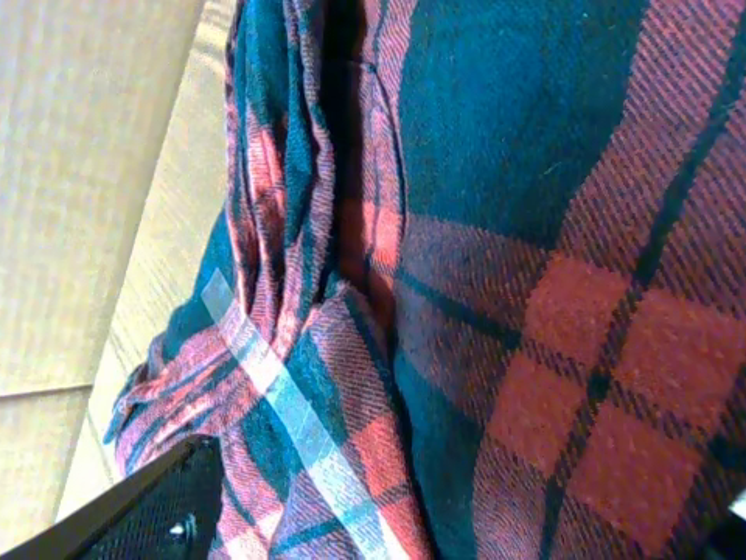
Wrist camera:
The gap between the jaw tips and the garment at column 544, row 257 is about 4.8 centimetres.
